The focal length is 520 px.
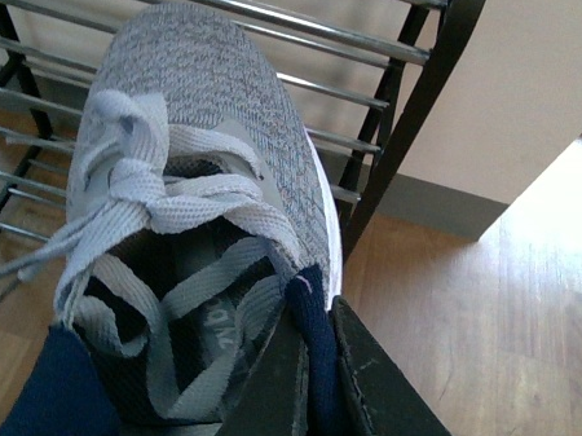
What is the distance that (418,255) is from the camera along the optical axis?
772 millimetres

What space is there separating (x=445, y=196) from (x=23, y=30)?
1.811 ft

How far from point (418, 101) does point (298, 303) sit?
0.831 feet

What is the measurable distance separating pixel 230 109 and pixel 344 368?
93mm

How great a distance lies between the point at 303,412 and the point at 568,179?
0.958 metres

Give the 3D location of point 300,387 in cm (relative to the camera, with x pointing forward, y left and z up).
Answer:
(7.1, -0.1, -2.3)

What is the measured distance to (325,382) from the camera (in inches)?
3.06

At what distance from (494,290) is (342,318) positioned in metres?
0.735

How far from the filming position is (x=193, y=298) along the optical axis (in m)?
0.129

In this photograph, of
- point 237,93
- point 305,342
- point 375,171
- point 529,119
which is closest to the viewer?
point 305,342

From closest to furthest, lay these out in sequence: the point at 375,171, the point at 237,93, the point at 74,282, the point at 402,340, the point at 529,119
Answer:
the point at 74,282, the point at 237,93, the point at 375,171, the point at 529,119, the point at 402,340

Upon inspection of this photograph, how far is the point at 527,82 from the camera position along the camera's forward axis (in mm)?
477

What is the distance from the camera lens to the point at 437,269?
763mm

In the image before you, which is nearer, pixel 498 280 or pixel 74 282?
pixel 74 282

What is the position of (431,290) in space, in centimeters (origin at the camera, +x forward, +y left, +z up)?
(74.3, -19.9, -10.3)

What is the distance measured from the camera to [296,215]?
0.407 ft

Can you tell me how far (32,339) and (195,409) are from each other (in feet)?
1.969

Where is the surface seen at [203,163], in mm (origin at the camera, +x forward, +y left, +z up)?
(134, 23, 14)

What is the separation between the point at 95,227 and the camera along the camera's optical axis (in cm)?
10.4

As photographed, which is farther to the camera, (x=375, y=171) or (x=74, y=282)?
(x=375, y=171)

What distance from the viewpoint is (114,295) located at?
0.121 meters

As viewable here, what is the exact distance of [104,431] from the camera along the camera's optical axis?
0.101 m

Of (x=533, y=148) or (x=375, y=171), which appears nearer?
(x=375, y=171)
